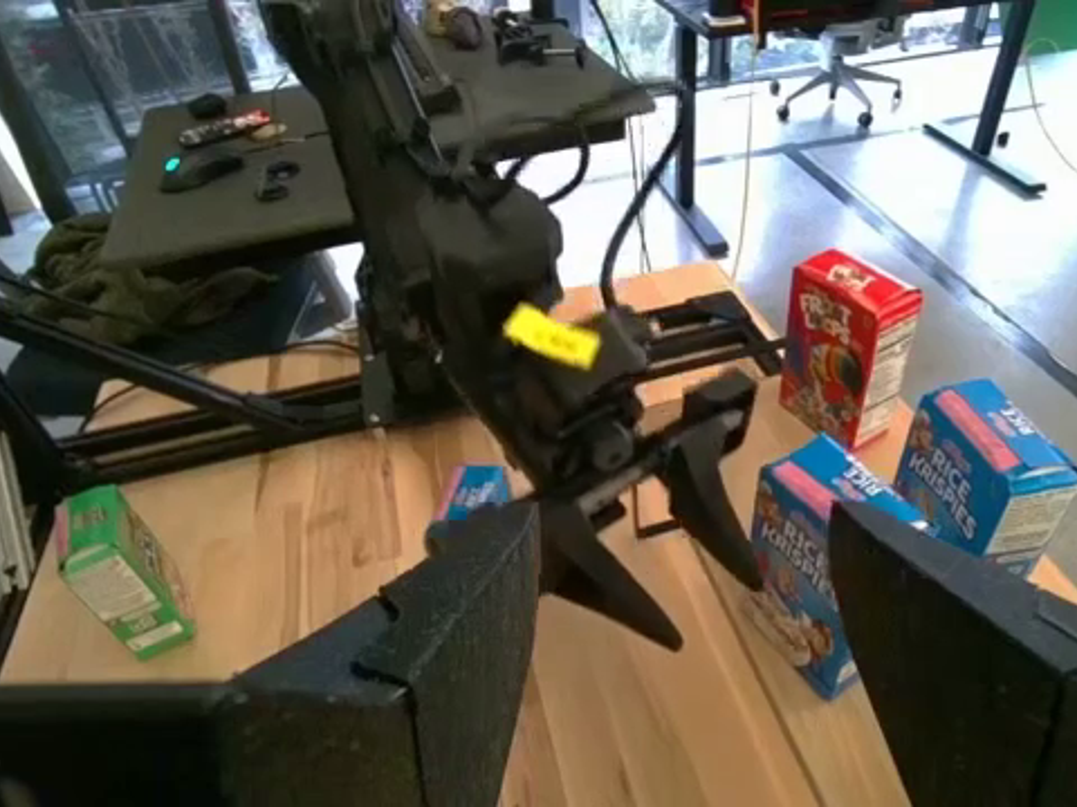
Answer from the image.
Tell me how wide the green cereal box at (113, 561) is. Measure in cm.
6.8cm.
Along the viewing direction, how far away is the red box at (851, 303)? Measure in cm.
45.1cm.
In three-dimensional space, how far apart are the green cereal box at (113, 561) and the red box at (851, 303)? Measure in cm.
53.3cm.
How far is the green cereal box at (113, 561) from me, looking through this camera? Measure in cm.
50.7cm.
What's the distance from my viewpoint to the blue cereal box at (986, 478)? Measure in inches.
13.4in.
